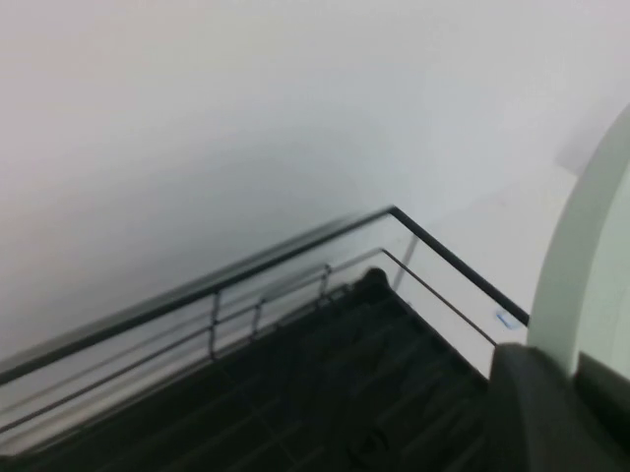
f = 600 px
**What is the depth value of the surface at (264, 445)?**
20.5 inches

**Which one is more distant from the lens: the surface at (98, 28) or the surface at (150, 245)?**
the surface at (150, 245)

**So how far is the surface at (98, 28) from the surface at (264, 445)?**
14.4 inches

